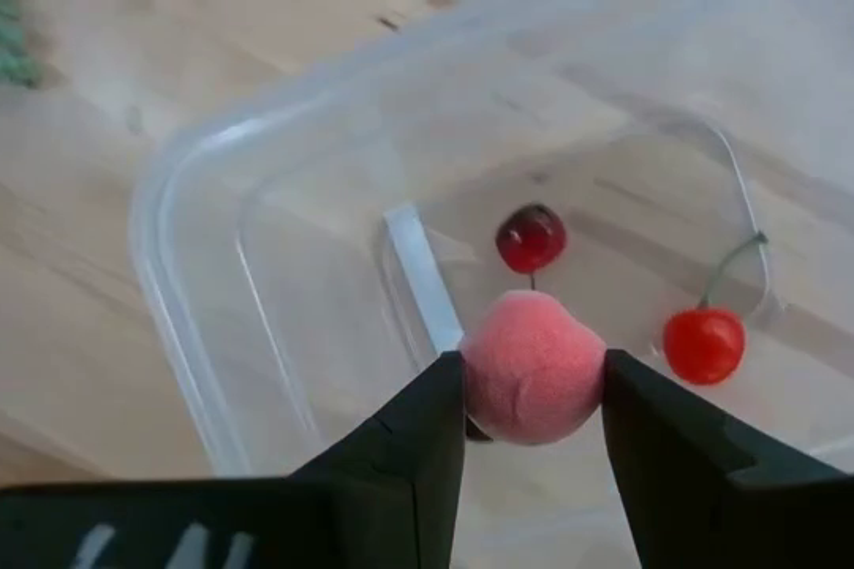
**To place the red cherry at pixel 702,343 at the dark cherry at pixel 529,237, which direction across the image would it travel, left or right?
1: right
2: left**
2

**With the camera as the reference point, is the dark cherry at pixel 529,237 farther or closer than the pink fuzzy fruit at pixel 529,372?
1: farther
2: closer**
1

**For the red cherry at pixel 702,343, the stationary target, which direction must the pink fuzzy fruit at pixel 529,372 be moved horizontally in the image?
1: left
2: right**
2

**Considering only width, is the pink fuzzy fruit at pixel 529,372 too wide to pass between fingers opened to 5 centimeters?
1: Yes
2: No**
2

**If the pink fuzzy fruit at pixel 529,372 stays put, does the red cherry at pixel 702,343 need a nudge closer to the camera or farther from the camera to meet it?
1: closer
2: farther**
1

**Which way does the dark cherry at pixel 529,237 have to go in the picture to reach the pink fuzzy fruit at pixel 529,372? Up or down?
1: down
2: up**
1

